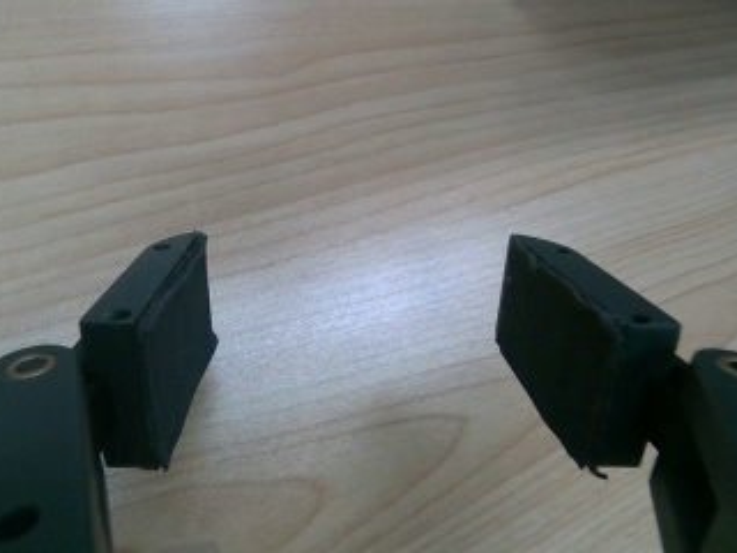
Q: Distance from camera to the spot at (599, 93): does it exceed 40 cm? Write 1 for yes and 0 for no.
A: 0
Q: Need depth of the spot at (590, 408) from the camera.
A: From where the picture was taken, the spot at (590, 408) is about 7.9 cm away.
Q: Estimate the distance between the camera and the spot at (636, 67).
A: Measured from the camera, the spot at (636, 67) is 23.0 cm away.
